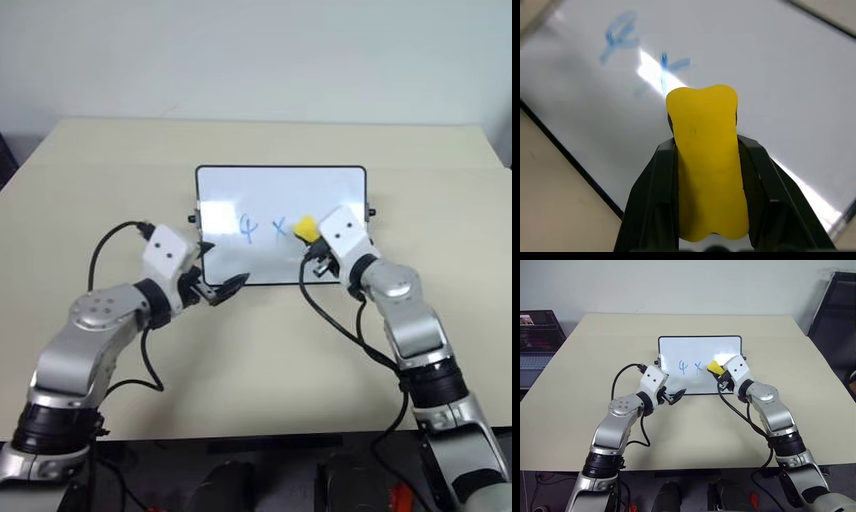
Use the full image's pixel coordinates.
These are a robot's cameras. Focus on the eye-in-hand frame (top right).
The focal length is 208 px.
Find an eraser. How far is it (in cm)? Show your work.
Position in the image: (706, 158)
Endpoints: (700, 88), (714, 233)
Size in pixels = √((714 − 700)² + (233 − 88)²) = 146 px
Actual size ≈ 6.2 cm
Distance = focal length × actual size ÷ size in pixels = 208 × 6.2 ÷ 146 = 8.8 cm
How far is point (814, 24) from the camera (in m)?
0.162
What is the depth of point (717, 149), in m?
0.086
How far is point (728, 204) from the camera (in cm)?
7.9
